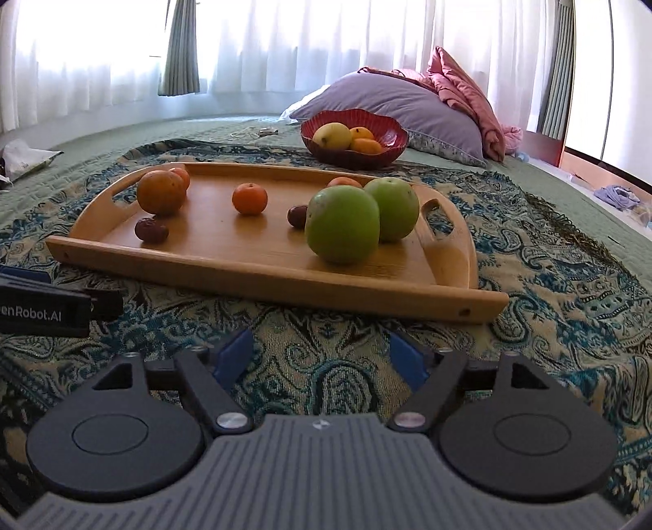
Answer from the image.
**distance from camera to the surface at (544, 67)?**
112.3 centimeters

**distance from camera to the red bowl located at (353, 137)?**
56.8 centimeters

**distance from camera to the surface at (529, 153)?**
142.0 centimeters

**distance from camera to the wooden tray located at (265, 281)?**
18.2 centimeters

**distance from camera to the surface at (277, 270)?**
18.0 centimeters

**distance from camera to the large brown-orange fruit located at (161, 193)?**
25.2 centimeters

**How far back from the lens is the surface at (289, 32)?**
132.9 centimeters

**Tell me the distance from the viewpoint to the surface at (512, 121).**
134.6 centimeters

